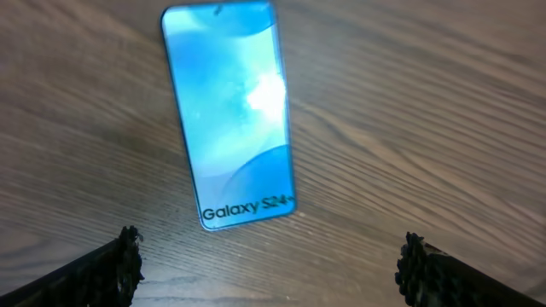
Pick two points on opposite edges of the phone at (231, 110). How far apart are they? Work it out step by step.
Actual size ~ 7.6 cm
Edge pixels: (181, 120), (286, 100)
Size in the image = sqrt((286 - 181)**2 + (120 - 100)**2) = 107 px
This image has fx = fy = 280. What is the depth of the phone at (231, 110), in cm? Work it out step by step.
Depth = focal length * actual size / size in the image = 280 * 7.6 / 107 = 19.9 cm
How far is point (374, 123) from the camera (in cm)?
22.9
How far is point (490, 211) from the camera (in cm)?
27.5
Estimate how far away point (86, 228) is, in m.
0.201
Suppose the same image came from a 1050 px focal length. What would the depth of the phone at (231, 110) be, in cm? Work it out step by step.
Depth = focal length * actual size / size in the image = 1050 * 7.6 / 107 = 74.6 cm
